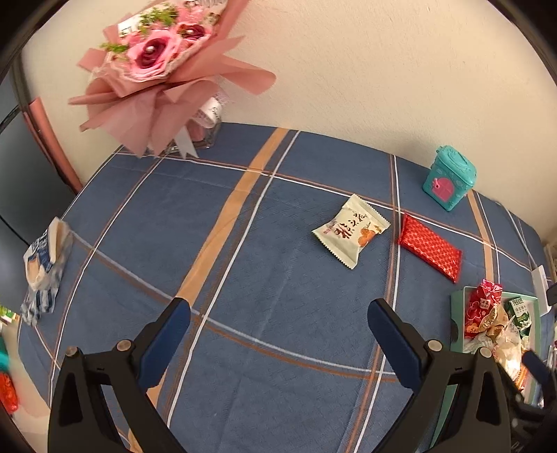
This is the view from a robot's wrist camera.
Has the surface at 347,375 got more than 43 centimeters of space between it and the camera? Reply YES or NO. NO
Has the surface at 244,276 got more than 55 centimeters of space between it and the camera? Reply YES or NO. NO
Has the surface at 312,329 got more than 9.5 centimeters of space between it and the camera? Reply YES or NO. YES
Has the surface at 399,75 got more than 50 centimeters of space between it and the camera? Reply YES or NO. NO
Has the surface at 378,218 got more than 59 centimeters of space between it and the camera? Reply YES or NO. NO
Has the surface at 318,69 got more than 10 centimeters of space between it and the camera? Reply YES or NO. YES
